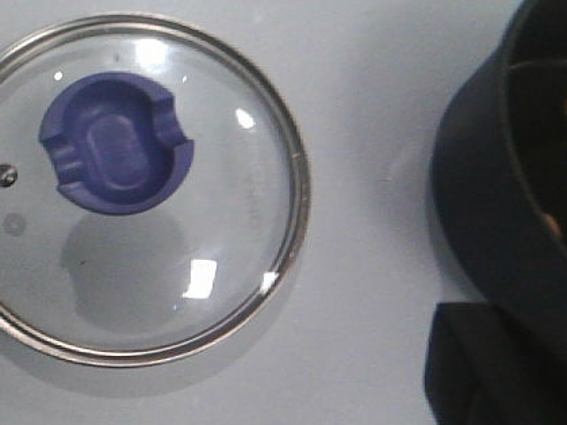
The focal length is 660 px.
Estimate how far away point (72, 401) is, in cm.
28.2
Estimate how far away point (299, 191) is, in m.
0.317
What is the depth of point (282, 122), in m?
0.330
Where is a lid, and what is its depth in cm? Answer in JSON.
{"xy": [122, 182], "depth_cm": 26.2}
